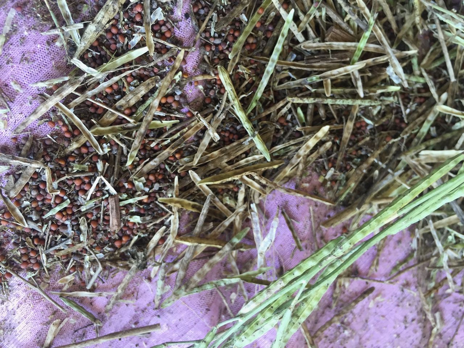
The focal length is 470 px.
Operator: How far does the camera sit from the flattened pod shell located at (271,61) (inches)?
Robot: 6.7 in
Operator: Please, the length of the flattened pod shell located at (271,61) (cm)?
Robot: 4.1 cm
